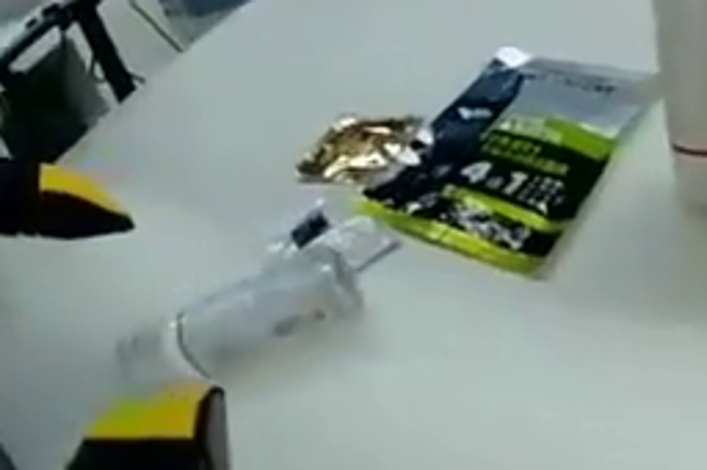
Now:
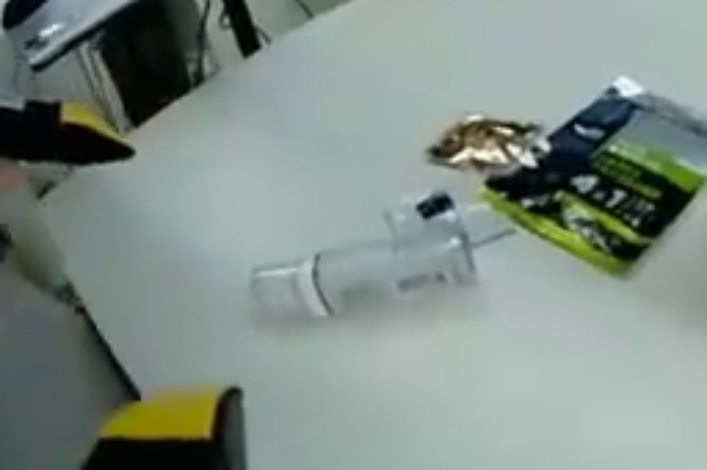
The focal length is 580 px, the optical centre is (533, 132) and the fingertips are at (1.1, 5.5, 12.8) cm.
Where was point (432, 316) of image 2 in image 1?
[318, 359]
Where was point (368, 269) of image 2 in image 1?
[238, 319]
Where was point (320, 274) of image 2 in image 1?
[185, 335]
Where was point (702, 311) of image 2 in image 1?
[639, 291]
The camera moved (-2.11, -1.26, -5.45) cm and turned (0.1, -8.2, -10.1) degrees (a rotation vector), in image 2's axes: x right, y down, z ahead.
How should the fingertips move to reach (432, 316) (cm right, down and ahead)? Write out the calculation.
In image 1: (318, 359)
Lens distortion: too large to triangulate
Depth by eye: about 28.3 cm
Right of the camera: about -5.2 cm
Down from the camera: about 9.4 cm
From the fingertips = (right, down, depth) - fingertips = (-5.2, 9.4, 28.3) - (1.1, 5.5, 12.8) = (-6.3, 3.9, 15.5) cm
Between the fingers? no
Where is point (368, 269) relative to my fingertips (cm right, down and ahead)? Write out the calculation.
In image 1: (238, 319)
Lens distortion: too large to triangulate
Depth by eye: about 28.2 cm
Right of the camera: about -8.4 cm
Down from the camera: about 7.0 cm
From the fingertips = (right, down, depth) - fingertips = (-8.4, 7.0, 28.2) - (1.1, 5.5, 12.8) = (-9.5, 1.5, 15.4) cm
Between the fingers? no
